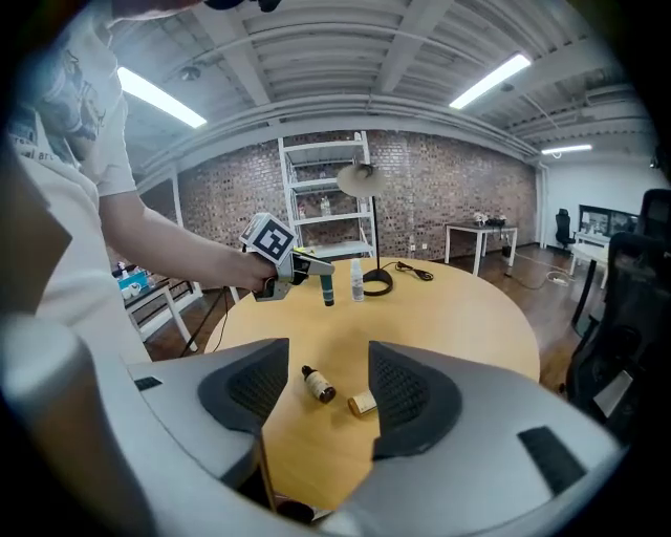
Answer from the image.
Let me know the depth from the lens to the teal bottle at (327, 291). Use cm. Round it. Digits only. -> 36
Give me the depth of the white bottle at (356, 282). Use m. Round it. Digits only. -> 0.49
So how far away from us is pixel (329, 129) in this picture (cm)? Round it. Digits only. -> 202
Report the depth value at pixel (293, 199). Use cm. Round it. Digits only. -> 215
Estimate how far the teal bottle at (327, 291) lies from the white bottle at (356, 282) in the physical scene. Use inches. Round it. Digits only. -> 6
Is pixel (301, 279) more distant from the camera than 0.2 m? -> yes
